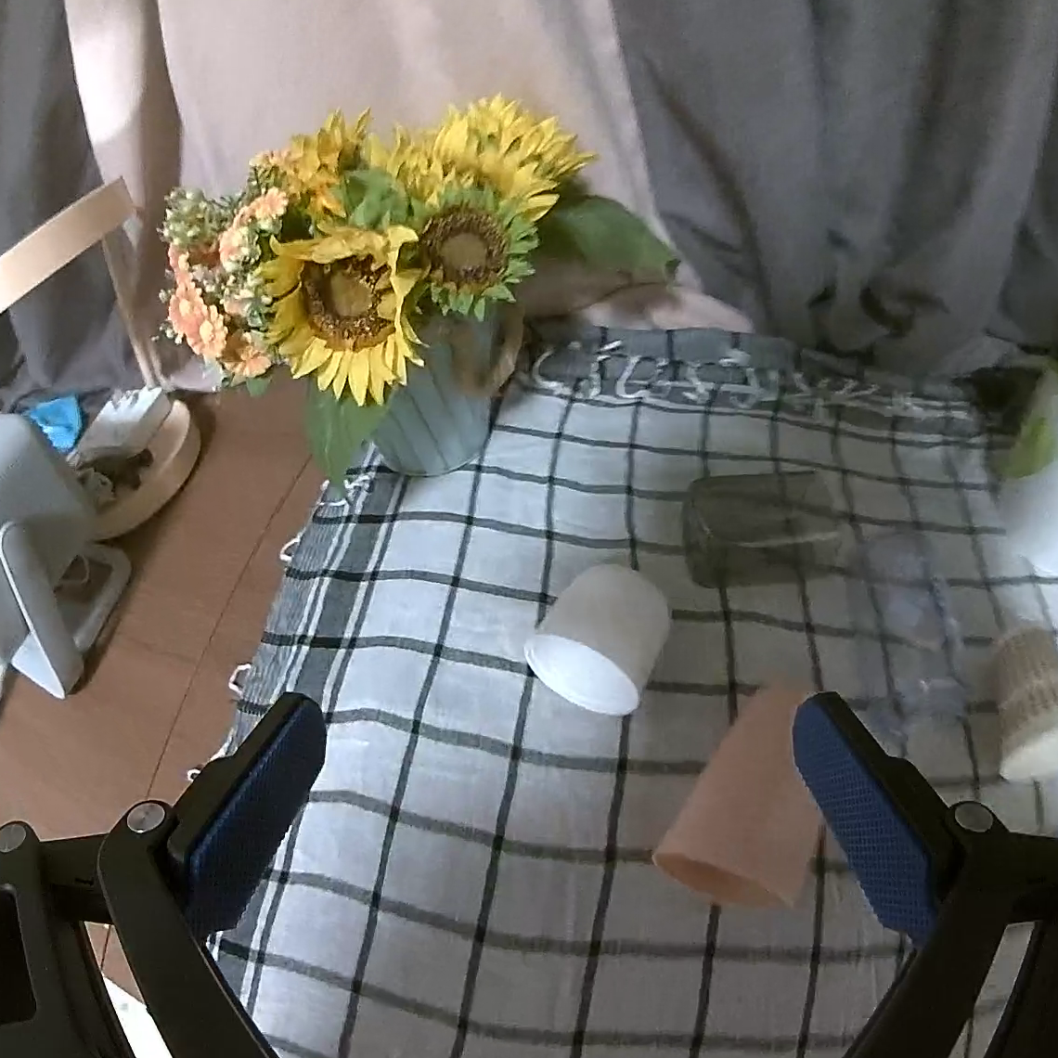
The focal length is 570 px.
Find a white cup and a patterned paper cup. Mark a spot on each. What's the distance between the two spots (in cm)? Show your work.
White cup: pixel (603, 638), depth: about 28.4 cm
Patterned paper cup: pixel (1035, 703), depth: about 24.7 cm
Offset in the image plane: about 27.4 cm
Depth offset = 28.4 - 24.7 = 3.7 cm
Total distance = sqrt(offset in the image plane^2 + depth offset^2) = sqrt(27.4^2 + 3.7^2) = 27.6 cm
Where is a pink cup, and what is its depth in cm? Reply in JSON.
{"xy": [738, 819], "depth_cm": 22.1}
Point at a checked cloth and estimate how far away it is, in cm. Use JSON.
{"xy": [473, 880], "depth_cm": 26.1}
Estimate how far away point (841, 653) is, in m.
0.338
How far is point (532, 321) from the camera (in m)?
0.504
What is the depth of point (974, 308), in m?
0.359
